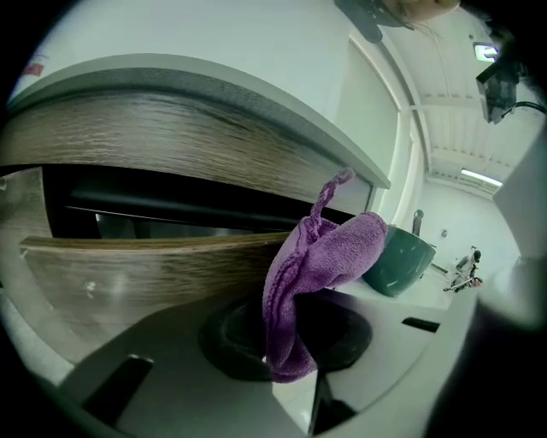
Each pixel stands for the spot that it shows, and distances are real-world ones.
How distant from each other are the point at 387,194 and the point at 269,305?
7.458 feet

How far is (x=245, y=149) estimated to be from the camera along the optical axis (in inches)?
3.31

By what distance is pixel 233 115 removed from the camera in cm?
7.0

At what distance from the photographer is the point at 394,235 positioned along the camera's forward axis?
0.902 m

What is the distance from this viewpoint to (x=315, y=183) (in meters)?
0.129

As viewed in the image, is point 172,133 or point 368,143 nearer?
point 172,133

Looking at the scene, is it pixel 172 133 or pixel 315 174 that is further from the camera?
pixel 315 174

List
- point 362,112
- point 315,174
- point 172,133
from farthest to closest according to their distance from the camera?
point 362,112
point 315,174
point 172,133

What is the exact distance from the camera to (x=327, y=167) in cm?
12.9

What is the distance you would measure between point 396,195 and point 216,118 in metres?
2.675

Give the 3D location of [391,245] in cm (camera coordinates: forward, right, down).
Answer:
(95.7, 107.6, 24.1)

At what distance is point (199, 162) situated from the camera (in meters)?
0.073

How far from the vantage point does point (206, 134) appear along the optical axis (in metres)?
0.068

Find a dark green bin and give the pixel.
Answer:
(397, 261)

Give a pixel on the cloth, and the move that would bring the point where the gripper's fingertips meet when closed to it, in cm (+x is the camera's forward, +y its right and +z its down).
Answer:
(316,283), offset (-3.5, 1.7, -1.3)

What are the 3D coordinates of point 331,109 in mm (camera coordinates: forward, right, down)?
(582, 319, -650)

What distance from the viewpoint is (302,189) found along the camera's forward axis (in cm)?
11.7

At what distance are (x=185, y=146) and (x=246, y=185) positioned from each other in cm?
5.3

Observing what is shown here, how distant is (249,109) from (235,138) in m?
0.022
